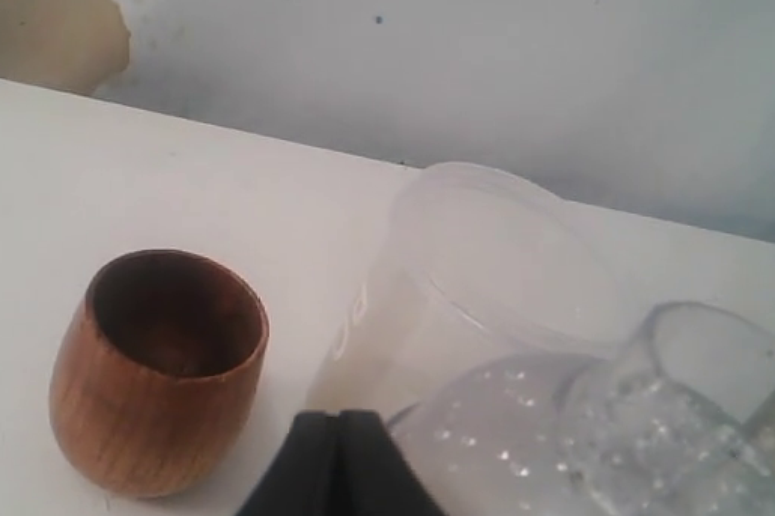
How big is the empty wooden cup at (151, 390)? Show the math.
Physical size ~ 9.3 cm
Opposite edges: (117, 494), (197, 254)
Apparent size = sqrt((197 - 117)**2 + (494 - 254)**2) = 253 px
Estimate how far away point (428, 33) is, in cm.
55.9
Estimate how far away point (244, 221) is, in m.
0.458
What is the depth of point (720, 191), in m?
0.752
